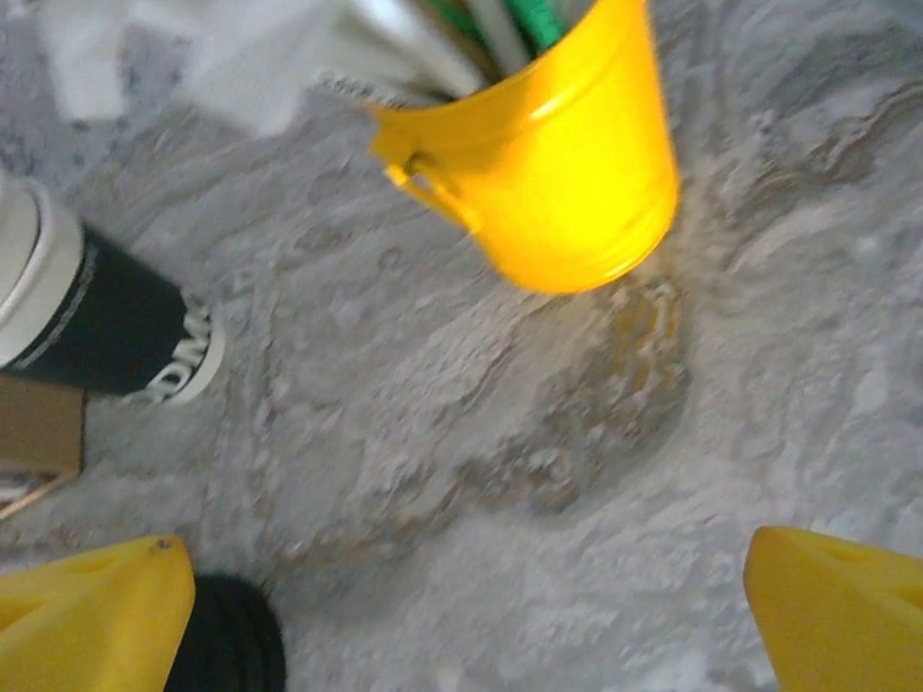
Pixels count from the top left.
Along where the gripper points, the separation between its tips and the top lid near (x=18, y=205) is 6.0 inches.
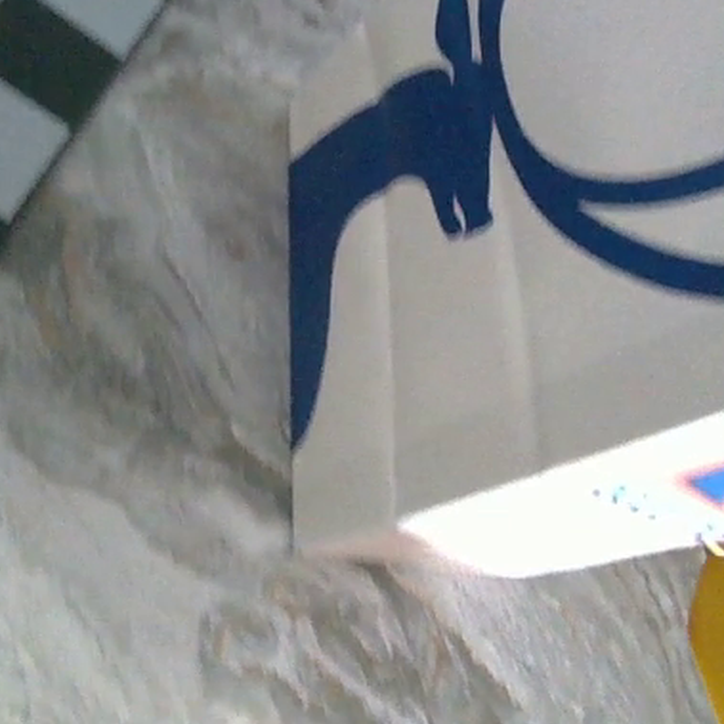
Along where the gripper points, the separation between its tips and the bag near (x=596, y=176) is 4.7 inches.
